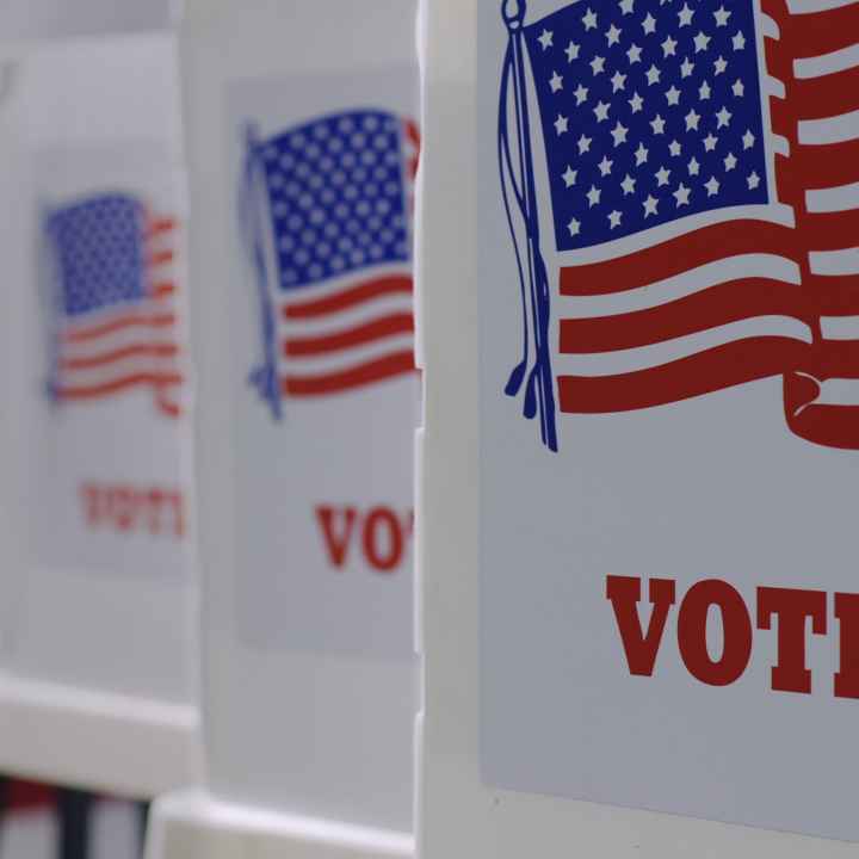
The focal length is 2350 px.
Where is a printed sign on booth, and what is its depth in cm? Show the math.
Position in the image: (325, 362)
Edges: (325, 80), (329, 648)
Apparent span = sqrt((329 - 325)**2 + (648 - 80)**2) = 568 px
True span ~ 39.0 cm
Distance = focal length * true span / apparent span = 2350 * 39.0 / 568 = 161.4 cm
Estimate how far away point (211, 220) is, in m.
1.636
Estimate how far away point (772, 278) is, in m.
1.220
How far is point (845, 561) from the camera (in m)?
1.192
